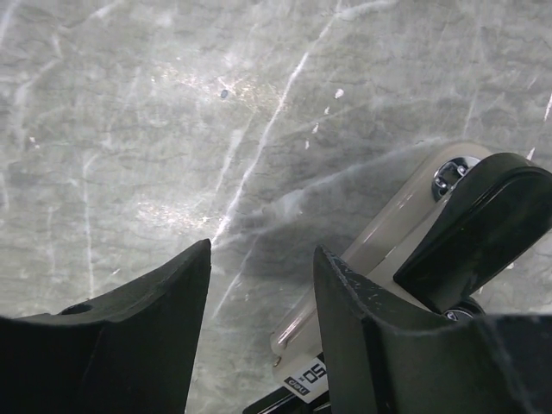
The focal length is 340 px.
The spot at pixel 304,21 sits 160mm from the camera.
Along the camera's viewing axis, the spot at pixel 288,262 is 186mm out.
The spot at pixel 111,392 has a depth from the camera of 66mm.
